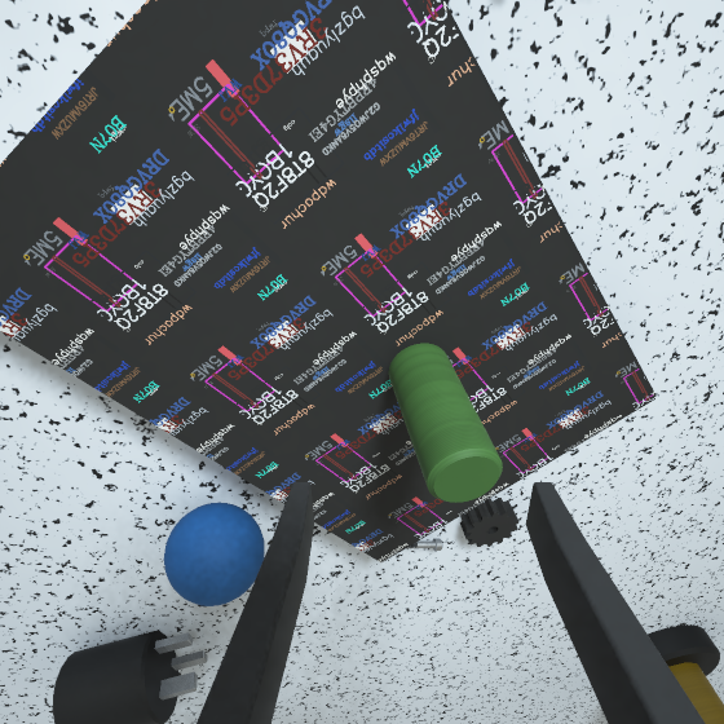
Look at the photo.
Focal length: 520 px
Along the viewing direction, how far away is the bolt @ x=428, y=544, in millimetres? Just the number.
277
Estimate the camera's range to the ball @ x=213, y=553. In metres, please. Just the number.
0.204
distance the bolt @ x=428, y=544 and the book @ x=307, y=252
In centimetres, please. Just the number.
19.0
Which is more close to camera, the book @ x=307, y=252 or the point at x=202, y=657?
book @ x=307, y=252
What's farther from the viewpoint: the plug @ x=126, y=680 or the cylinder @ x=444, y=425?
plug
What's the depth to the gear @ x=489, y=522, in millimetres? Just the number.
265
